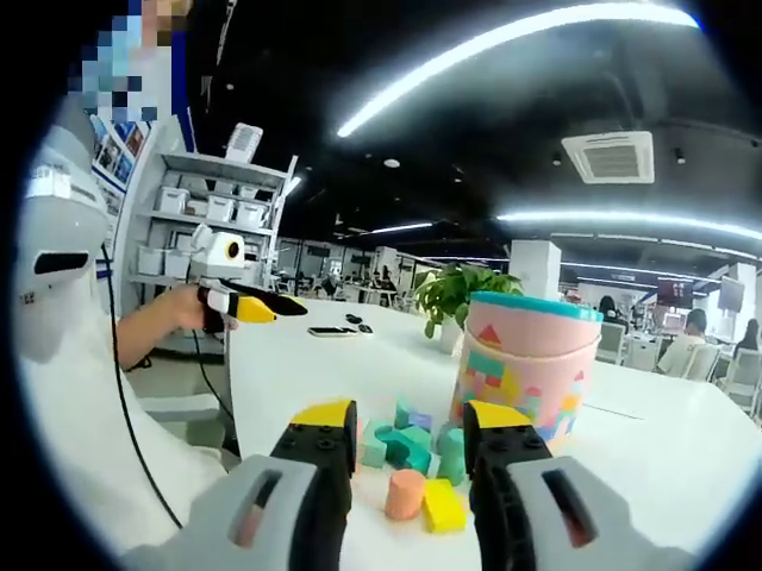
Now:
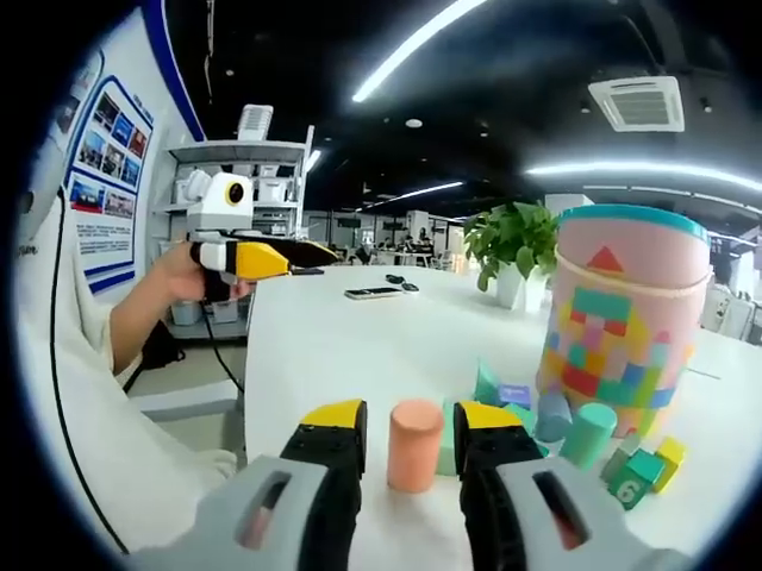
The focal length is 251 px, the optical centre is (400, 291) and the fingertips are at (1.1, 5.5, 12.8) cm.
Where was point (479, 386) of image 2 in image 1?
[397, 413]
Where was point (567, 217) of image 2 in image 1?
[472, 296]
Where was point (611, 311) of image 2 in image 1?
[490, 370]
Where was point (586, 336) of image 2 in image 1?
[474, 385]
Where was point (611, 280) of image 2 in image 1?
[492, 349]
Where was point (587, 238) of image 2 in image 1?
[480, 317]
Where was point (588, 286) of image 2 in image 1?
[477, 351]
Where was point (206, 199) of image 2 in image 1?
[210, 252]
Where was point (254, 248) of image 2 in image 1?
[251, 302]
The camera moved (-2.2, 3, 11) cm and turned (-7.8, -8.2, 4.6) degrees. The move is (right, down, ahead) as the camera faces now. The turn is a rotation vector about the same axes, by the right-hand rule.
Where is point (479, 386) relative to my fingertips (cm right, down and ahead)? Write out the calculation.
Same point in image 1: (397, 413)
Lens distortion: too large to triangulate
Depth ≈ 22.0 cm
Right of the camera ≈ 7.5 cm
Down from the camera ≈ 9.1 cm
Offset = (right, down, depth) - fingertips = (7.5, 9.1, 22.0) - (1.1, 5.5, 12.8) = (6.4, 3.6, 9.2) cm
If I closed now, would that point be between the fingertips? no
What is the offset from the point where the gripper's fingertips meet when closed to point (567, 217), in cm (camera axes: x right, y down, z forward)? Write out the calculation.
Same point in image 1: (472, 296)
Lens distortion: too large to triangulate
Depth ≈ 20.2 cm
Right of the camera ≈ 16.6 cm
Down from the camera ≈ -7.4 cm
Offset = (right, down, depth) - fingertips = (16.6, -7.4, 20.2) - (1.1, 5.5, 12.8) = (15.5, -12.9, 7.4) cm
If I closed now, would that point be between the fingertips? no
